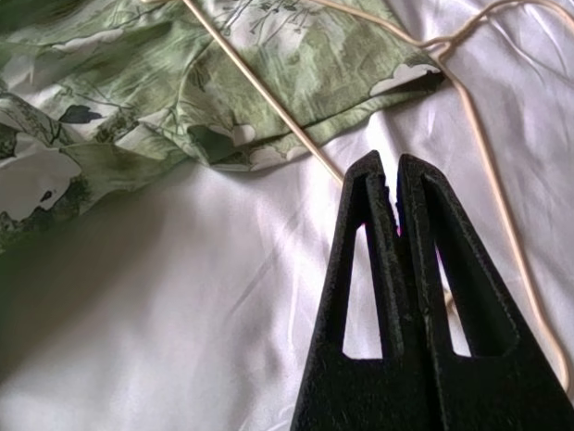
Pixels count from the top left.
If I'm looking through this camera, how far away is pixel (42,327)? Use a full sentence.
Seen from the camera, pixel (42,327) lies at a depth of 31.3 cm.
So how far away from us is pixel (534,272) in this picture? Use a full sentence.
Pixel (534,272) is at a depth of 29.7 cm.
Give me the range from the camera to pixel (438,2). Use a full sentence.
Pixel (438,2) sits 41.6 cm from the camera.
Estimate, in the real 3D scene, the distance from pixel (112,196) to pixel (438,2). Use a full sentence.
As the crow flies, pixel (112,196) to pixel (438,2) is 26.1 cm.
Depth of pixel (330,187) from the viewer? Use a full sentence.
The depth of pixel (330,187) is 34.1 cm.
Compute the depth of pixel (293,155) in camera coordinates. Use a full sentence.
Seen from the camera, pixel (293,155) lies at a depth of 35.3 cm.
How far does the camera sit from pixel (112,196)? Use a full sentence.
Pixel (112,196) sits 34.8 cm from the camera.
